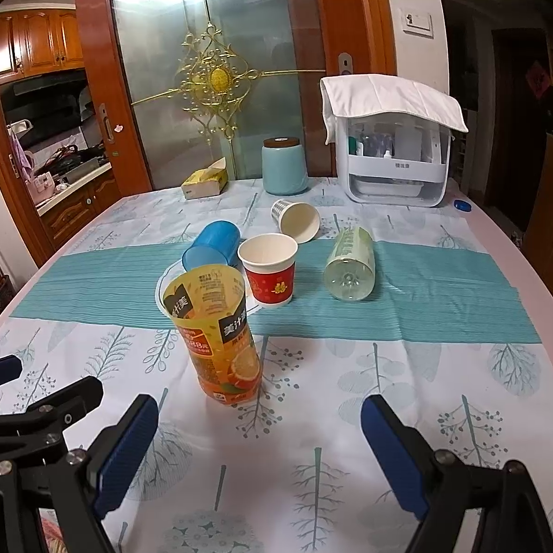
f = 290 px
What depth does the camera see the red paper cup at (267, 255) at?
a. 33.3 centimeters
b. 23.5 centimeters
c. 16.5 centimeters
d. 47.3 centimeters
a. 33.3 centimeters

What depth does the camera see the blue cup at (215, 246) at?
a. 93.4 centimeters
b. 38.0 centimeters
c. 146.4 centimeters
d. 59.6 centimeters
b. 38.0 centimeters

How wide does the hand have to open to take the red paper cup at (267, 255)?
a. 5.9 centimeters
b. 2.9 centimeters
a. 5.9 centimeters

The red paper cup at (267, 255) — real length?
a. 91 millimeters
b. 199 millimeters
a. 91 millimeters

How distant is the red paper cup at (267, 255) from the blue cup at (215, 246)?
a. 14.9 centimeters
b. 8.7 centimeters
b. 8.7 centimeters

